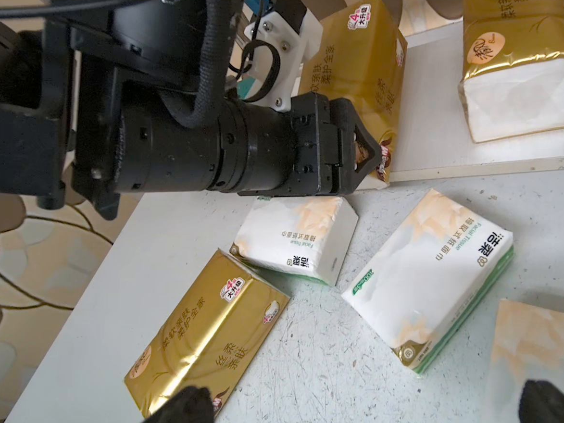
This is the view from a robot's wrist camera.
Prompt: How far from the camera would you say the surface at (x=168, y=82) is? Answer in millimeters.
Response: About 165mm.

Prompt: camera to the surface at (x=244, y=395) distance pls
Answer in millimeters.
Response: About 372mm.

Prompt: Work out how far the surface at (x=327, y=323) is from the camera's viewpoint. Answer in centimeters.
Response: About 35.5cm.

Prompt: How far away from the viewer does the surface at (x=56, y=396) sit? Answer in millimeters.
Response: About 571mm.

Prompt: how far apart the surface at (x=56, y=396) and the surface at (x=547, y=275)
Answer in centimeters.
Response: About 68.3cm.

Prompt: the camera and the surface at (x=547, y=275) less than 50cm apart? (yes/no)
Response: Yes.

